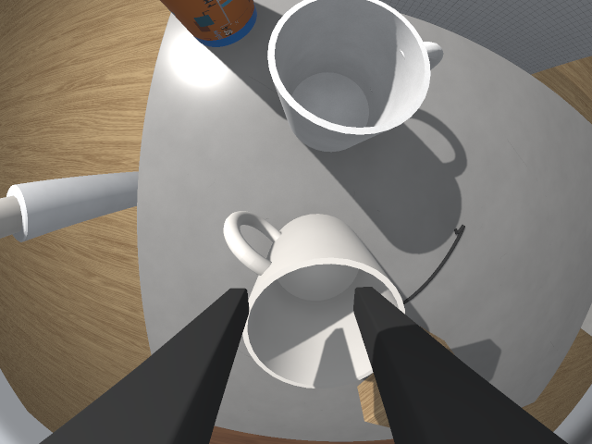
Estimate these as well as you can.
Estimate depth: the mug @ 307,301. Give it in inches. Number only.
9.2

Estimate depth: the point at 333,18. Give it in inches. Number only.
4.2

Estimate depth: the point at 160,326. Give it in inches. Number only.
10.1

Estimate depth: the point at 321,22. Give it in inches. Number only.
4.3

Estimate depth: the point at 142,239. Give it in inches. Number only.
9.2

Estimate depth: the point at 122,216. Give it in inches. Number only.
34.3

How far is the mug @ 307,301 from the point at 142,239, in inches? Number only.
7.1

